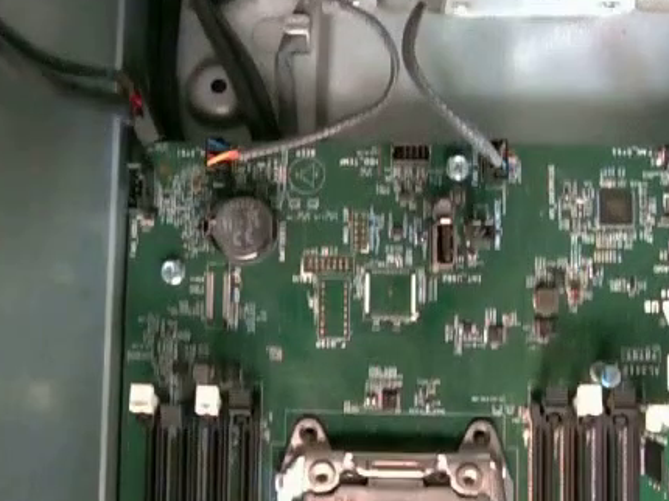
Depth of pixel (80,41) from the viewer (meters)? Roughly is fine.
I'd estimate 0.18 meters.
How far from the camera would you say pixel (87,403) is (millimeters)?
188 millimeters.
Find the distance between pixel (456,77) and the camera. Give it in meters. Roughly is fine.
Roughly 0.22 meters from the viewpoint.
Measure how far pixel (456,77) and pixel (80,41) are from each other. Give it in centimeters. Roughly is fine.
Somewhere around 12 centimeters.
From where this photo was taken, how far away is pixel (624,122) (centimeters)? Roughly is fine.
Its depth is about 22 centimeters.
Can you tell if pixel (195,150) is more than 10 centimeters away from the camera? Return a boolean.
true
